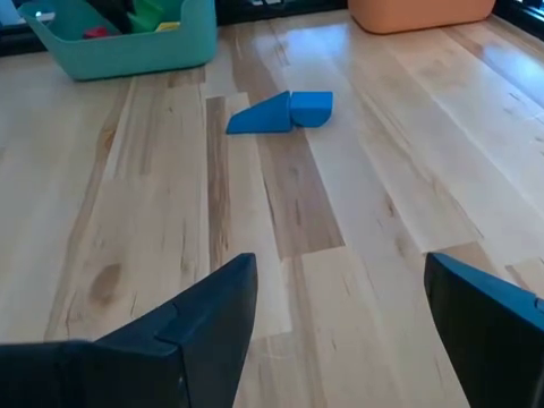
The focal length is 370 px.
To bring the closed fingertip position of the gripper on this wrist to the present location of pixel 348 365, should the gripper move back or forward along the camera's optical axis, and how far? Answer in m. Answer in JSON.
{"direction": "forward", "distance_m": 0.074}

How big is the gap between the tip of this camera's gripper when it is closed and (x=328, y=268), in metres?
0.119

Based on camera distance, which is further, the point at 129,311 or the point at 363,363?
the point at 129,311

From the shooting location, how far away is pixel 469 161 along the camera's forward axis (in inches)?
10.89

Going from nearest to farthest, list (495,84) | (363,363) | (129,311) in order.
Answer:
(363,363) → (129,311) → (495,84)

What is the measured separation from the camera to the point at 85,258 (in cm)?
25.8

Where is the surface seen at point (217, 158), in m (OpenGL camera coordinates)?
(-0.045, 0.039, -0.321)

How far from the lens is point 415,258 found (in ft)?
0.720

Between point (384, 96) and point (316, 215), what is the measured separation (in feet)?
0.578

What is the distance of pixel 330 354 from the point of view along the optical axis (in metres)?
0.187

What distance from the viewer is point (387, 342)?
0.610ft

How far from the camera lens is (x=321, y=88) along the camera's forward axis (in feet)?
1.271

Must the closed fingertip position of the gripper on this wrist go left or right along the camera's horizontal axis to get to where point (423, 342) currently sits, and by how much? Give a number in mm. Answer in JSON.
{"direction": "right", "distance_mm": 56}

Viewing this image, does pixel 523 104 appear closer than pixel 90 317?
No

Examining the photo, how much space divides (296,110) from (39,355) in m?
0.308

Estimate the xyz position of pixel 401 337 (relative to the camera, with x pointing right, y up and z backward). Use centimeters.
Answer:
(6.8, -7.0, -18.7)

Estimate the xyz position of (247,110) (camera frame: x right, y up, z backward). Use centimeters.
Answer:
(-2.1, 8.6, -34.5)

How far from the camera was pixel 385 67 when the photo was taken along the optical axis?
1.330 ft

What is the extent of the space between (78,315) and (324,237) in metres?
0.154

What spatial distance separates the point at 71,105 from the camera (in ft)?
1.384

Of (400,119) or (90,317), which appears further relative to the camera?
(400,119)

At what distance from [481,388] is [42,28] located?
1.644 ft

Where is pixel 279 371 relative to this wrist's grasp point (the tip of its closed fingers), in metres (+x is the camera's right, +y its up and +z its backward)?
(-0.018, -0.065, -0.078)

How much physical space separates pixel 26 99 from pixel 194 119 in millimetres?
219

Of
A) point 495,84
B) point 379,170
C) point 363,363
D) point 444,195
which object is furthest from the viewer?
point 495,84

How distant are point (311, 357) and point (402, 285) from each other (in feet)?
0.222

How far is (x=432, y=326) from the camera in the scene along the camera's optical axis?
188 millimetres
